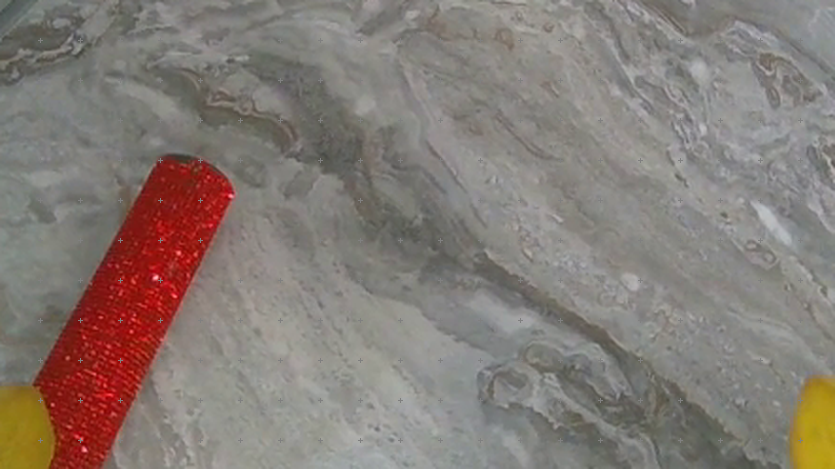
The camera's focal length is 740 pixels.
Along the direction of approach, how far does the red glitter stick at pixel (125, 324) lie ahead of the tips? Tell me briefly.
Approximately 16.7 cm.

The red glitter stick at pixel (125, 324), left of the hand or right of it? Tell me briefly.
The red glitter stick at pixel (125, 324)? left.

